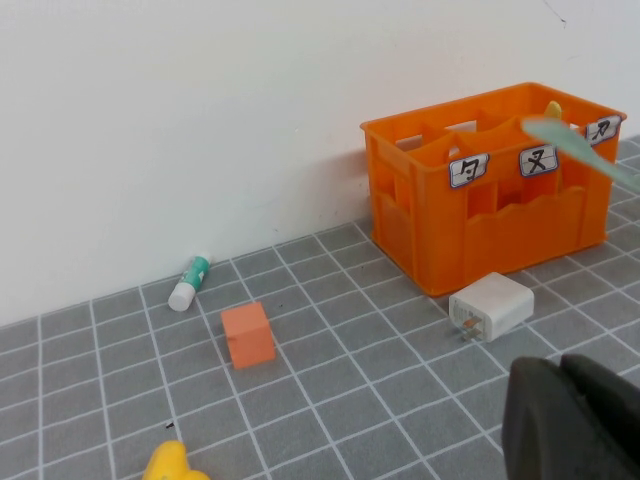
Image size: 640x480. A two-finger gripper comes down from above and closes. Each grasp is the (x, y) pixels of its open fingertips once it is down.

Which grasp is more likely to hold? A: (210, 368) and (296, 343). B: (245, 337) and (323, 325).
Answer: A

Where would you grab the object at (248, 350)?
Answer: [[217, 353], [282, 334]]

